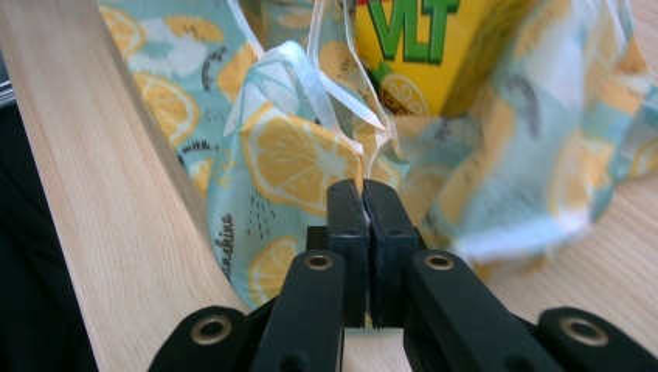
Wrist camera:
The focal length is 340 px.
carton position in the image ... (x=412, y=47)
pixel (x=31, y=82) camera depth (cm) ... 21.9
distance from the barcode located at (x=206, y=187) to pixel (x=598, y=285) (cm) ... not in view
